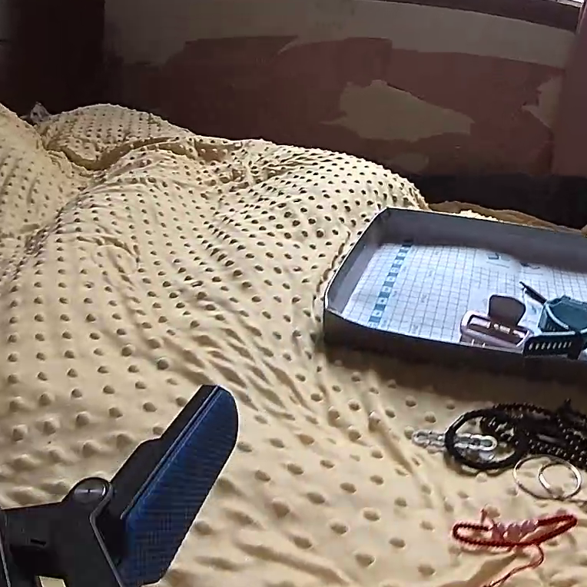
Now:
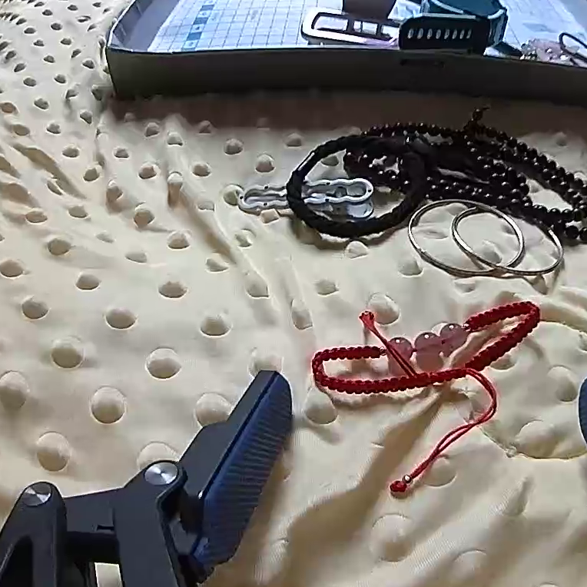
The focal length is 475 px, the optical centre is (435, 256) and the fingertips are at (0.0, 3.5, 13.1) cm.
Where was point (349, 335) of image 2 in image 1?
[473, 519]
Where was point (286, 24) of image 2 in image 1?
[446, 312]
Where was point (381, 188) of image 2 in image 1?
[501, 444]
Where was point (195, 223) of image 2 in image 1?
[386, 444]
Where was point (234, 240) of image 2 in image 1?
[411, 460]
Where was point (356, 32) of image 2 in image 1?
[495, 333]
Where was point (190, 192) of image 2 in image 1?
[385, 426]
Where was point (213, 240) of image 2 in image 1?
[398, 457]
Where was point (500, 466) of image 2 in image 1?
out of view
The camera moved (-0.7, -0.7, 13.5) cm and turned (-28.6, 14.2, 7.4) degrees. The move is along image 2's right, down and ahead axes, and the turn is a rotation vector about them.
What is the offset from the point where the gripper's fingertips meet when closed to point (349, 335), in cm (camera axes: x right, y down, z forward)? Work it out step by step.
Match in image 1: (473, 519)
Lens distortion: too large to triangulate
Depth ≈ 13.7 cm
Right of the camera = (x − centre x) × depth ÷ focal length = (349 − 435) × 13.7 ÷ 475 = -2.5 cm
Down from the camera = (y − centre y) × depth ÷ focal length = (335 − 256) × 13.7 ÷ 475 = 2.3 cm
From the fingertips = (right, down, depth) − fingertips = (-2.5, 2.3, 13.7) − (0.0, 3.5, 13.1) = (-2.5, -1.2, 0.6) cm
Would the fingertips close on that exact spot? maybe
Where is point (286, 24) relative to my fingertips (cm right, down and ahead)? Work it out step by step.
Match in image 1: (446, 312)
Lens distortion: too large to triangulate
Depth ≈ 28.1 cm
Right of the camera ≈ -10.1 cm
Down from the camera ≈ -15.6 cm
From the fingertips = (right, down, depth) − fingertips = (-10.1, -15.6, 28.1) − (0.0, 3.5, 13.1) = (-10.1, -19.1, 15.0) cm
Would the fingertips close on that exact spot? no
